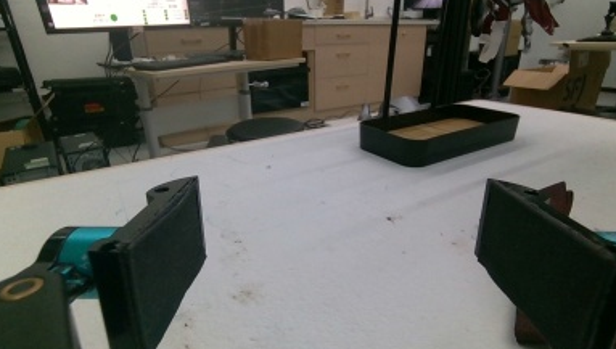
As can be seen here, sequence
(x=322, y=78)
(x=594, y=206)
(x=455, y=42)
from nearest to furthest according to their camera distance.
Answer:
(x=594, y=206) → (x=455, y=42) → (x=322, y=78)

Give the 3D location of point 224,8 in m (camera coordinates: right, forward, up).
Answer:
(-0.426, 1.781, 0.843)

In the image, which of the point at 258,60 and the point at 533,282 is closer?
the point at 533,282

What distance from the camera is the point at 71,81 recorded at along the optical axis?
2.120 meters

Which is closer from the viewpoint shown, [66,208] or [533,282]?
[533,282]

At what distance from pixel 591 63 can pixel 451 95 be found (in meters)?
1.364

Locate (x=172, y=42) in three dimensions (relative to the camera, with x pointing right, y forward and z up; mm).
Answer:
(-882, 2279, 861)

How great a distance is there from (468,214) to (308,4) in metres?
2.853

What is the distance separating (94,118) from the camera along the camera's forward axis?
2198mm

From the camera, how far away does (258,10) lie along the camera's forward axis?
1.853 metres

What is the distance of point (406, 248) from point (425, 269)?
0.024m

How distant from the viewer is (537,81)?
6.242 feet

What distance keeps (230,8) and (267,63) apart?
1.516 ft

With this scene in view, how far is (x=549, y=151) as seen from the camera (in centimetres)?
40.6

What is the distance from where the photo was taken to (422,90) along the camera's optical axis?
10.990 feet

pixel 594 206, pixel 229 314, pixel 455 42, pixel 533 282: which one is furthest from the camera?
pixel 455 42

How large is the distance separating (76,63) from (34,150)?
140.8 centimetres

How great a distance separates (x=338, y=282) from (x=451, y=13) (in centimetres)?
119.1

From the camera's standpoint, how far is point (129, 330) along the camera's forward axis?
64 millimetres

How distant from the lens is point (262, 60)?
1636 mm

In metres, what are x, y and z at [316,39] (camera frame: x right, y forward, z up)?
(0.062, 2.701, 1.039)

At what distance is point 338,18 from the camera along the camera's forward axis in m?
2.808

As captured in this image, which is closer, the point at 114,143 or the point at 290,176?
the point at 290,176
